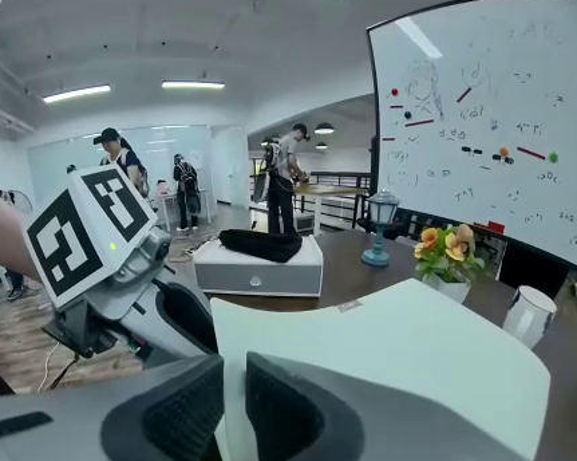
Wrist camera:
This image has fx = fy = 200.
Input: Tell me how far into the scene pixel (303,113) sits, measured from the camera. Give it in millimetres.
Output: From the lens, pixel (303,113) is about 3707mm away.
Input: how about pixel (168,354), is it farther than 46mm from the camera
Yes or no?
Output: yes
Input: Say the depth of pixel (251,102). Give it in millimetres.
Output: The range from the camera to pixel (251,102) is 4731mm.
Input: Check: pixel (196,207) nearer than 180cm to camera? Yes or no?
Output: no
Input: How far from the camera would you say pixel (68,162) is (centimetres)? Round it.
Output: From the lens, pixel (68,162) is about 259cm away.
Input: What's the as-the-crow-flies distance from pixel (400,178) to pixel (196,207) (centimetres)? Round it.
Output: The direct distance between pixel (400,178) and pixel (196,207) works out to 308cm.
